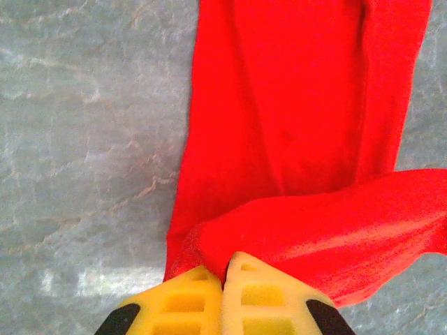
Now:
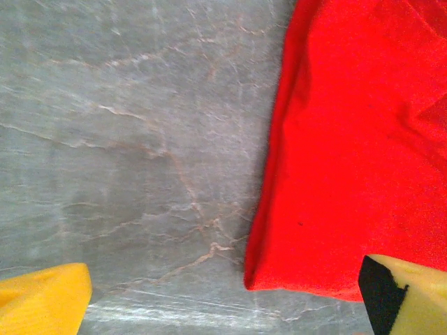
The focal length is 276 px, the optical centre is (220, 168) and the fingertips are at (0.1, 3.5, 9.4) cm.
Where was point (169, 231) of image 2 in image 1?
[112, 168]
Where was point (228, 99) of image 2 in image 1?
[153, 45]
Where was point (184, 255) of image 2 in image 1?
[128, 189]
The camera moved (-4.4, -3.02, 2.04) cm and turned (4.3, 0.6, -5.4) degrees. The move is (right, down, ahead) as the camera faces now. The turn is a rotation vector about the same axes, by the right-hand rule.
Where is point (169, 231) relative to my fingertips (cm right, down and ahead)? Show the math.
Same point in image 1: (112, 168)
Lens distortion: small
Without the rotation = (112, 168) rotated by (-4.3, -0.6, 5.4) degrees = (108, 178)
Parallax in x = 108 - 169 = -61 px
Pixels from centre = 108 - 220 = -112 px
Depth = (focal length * move right - pixels from centre * move ahead) / parallax = (276 * (-4.4) - (-112) * 2.04) / (-61) = (-1214.4 - (-228.48)) / (-61) = -985.92 / (-61) = 16.2 cm
Right of the camera = (x - centre x) * depth / focal length = (169 - 220) * 16.2 / 276 = -3.0 cm
Down from the camera = (y - centre y) * depth / focal length = (231 - 168) * 16.2 / 276 = 3.7 cm
From the fingertips = (right, down, depth) - fingertips = (-3.0, 3.7, 16.2) - (0.1, 3.5, 9.4) = (-3.1, 0.2, 6.8) cm
Would the fingertips close on that exact spot? no
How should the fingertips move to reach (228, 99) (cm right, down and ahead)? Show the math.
Same point in image 1: (153, 45)
Lens distortion: small
Without the rotation = (153, 45) rotated by (-4.3, -0.6, 5.4) degrees = (163, 63)
Parallax in x = 163 - 228 = -65 px
Pixels from centre = 163 - 220 = -57 px
Depth = (focal length * move right - pixels from centre * move ahead) / parallax = (276 * (-4.4) - (-57) * 2.04) / (-65) = (-1214.4 - (-116.28)) / (-65) = -1098.12 / (-65) = 16.9 cm
Right of the camera = (x - centre x) * depth / focal length = (228 - 220) * 16.9 / 276 = 0.5 cm
Down from the camera = (y - centre y) * depth / focal length = (99 - 168) * 16.9 / 276 = -4.2 cm
From the fingertips = (right, down, depth) - fingertips = (0.5, -4.2, 16.9) - (0.1, 3.5, 9.4) = (0.4, -7.7, 7.5) cm
Would the fingertips close on that exact spot? no
